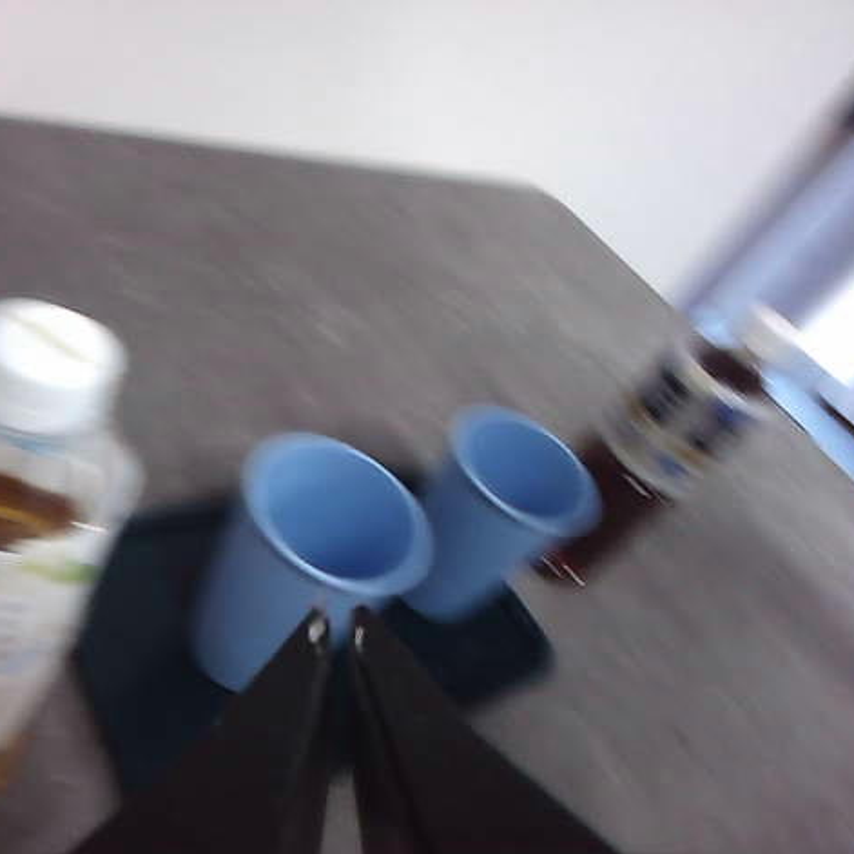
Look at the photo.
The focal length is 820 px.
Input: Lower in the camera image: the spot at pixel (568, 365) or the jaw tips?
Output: the jaw tips
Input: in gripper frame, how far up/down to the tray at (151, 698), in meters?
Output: 0.172 meters down
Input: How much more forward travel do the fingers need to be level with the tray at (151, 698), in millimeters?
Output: 204 millimeters
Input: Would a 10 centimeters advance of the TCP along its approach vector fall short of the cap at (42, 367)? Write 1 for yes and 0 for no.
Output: 0
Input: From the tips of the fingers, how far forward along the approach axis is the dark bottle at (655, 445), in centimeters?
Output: 34.7 centimeters
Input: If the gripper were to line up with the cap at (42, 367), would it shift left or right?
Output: left
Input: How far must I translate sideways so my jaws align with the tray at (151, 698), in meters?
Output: 0.087 meters left
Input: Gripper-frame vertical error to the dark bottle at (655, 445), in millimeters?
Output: 103 millimeters down
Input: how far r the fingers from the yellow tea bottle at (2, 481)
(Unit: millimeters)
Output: 117 millimeters
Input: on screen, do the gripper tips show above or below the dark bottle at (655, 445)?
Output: below
